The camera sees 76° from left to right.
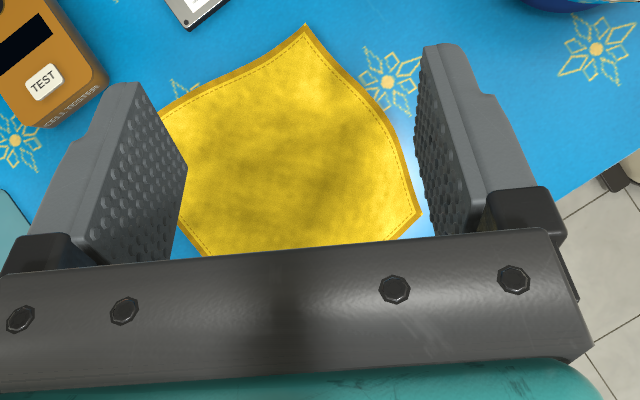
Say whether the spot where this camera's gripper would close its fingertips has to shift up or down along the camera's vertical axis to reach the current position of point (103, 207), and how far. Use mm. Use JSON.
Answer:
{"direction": "down", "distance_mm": 28}

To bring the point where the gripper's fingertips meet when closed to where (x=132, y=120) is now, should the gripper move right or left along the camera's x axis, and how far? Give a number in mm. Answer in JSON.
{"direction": "left", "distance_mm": 40}

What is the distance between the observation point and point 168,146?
0.430ft

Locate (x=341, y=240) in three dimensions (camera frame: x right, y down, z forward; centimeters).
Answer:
(1.6, 3.0, 31.1)

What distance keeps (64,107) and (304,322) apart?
1.026ft

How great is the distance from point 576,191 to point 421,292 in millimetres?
1150

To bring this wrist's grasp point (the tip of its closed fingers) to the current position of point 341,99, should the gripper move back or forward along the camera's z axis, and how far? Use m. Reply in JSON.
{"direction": "forward", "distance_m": 0.172}

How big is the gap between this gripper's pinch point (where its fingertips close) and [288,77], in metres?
0.187

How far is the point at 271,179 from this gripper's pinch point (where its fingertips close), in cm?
18.4

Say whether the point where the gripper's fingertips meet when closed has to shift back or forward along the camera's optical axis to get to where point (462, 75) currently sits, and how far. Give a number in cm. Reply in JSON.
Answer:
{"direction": "back", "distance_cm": 2.8}

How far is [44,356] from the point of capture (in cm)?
6.4

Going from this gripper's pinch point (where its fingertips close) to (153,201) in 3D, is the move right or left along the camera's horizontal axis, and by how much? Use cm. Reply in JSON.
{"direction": "left", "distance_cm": 3.7}

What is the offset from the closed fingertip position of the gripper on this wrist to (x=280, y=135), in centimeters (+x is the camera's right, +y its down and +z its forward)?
(-2.0, -2.1, 17.8)

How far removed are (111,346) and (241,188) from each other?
253mm

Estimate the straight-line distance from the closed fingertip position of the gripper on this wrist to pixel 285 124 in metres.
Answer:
0.180

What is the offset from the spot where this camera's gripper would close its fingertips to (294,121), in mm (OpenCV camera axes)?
(-9, -31, 176)

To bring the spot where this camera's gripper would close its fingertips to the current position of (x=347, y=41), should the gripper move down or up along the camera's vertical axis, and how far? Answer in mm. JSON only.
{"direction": "up", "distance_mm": 88}

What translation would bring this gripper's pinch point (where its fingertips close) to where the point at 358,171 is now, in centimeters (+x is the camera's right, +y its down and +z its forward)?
(3.8, 0.5, 17.7)

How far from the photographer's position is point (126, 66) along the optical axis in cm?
31.2

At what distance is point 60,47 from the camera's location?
290mm
